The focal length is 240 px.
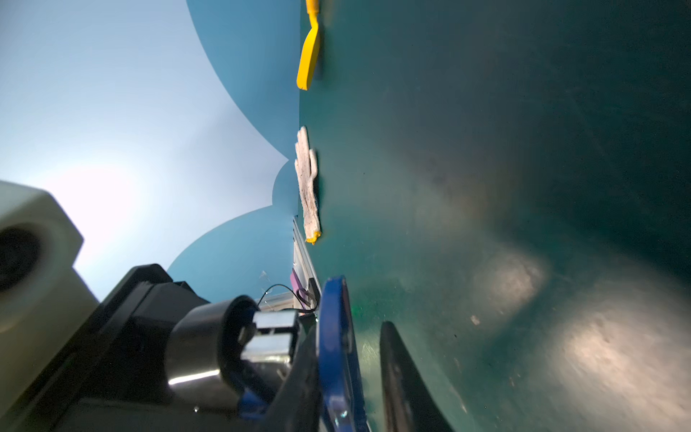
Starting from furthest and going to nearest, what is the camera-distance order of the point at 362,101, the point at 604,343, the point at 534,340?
the point at 362,101 → the point at 534,340 → the point at 604,343

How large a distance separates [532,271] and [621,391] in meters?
0.045

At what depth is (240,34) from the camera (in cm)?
47.9

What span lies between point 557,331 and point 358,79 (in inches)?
9.85

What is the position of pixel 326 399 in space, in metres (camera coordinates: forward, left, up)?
(0.072, 0.006, -0.056)

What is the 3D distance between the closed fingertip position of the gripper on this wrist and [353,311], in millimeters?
255

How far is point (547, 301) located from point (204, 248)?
2.373 feet

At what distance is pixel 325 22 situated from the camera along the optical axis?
13.56 inches

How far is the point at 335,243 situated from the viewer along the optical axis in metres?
0.382

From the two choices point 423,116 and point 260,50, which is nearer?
point 423,116

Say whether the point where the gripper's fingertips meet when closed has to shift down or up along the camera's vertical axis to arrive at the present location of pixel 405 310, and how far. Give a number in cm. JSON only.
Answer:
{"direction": "down", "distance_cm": 4.3}

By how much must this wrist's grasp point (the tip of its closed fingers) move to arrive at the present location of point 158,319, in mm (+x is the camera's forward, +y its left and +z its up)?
(7, 78, 3)

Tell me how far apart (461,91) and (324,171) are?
0.916ft

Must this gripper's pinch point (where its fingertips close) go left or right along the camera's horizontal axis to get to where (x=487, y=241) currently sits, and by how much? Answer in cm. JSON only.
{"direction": "right", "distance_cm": 7.9}

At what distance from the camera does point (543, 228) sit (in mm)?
109

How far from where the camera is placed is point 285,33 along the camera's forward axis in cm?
50.2

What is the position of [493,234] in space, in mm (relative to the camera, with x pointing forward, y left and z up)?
(131, -79, -18)

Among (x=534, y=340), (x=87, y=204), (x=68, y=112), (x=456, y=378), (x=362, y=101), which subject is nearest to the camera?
(x=534, y=340)

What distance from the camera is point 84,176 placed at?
49.0 cm

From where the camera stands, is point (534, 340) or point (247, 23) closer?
point (534, 340)

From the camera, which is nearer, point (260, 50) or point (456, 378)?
point (456, 378)

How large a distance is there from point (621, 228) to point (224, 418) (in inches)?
5.91

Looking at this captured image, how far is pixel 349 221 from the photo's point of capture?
319mm

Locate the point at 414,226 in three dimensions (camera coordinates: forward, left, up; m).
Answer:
(0.194, -0.054, -0.021)

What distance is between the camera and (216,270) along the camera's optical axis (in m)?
0.693

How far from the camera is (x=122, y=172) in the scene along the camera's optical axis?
1.674 ft

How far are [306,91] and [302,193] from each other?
0.624ft
